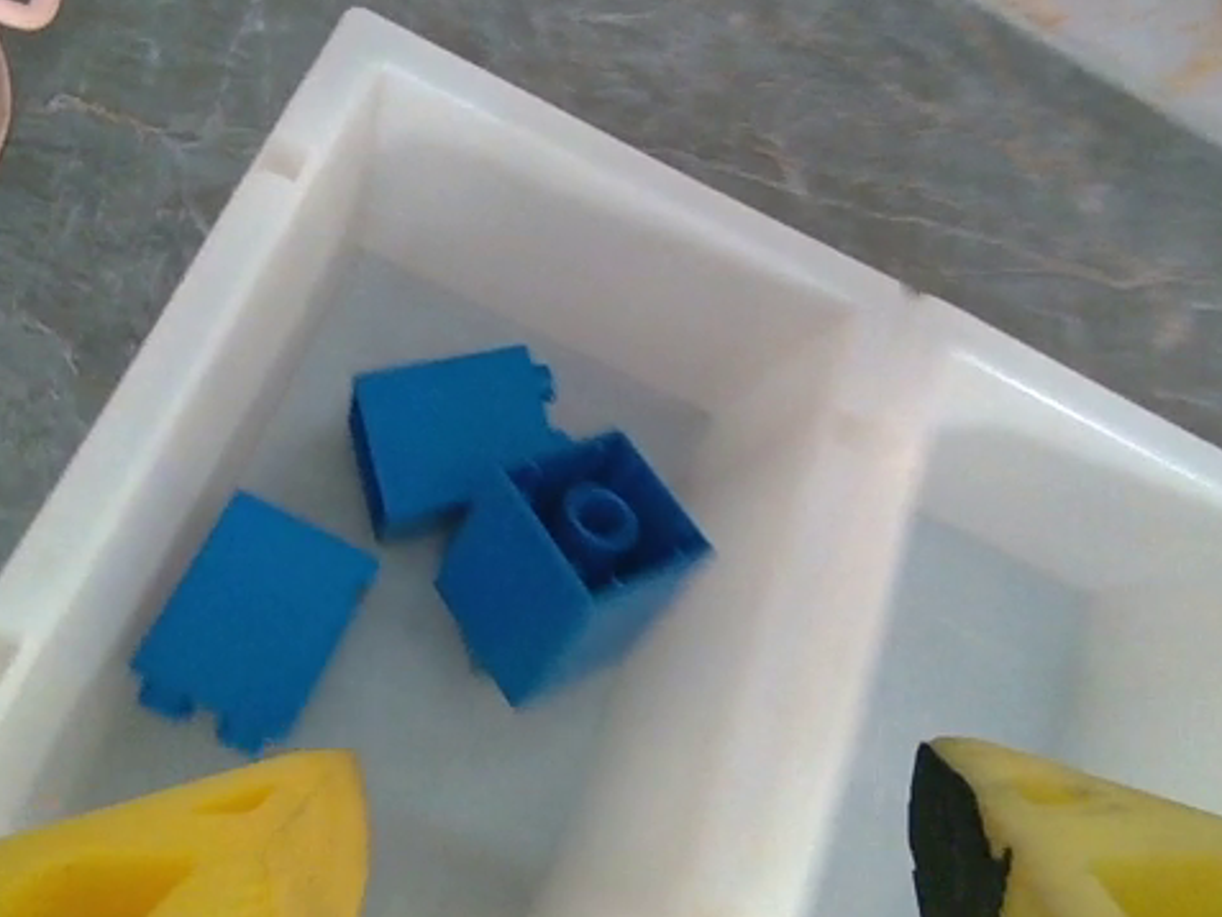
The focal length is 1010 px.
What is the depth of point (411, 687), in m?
0.225
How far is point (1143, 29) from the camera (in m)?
0.358
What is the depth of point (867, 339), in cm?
19.4
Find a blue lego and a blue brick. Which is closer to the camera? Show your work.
Blue lego: at (242, 639), depth ≈ 18.9 cm
Blue brick: at (431, 421), depth ≈ 21.1 cm
Comparison: 18.9 < 21.1
Closer to the camera: blue lego
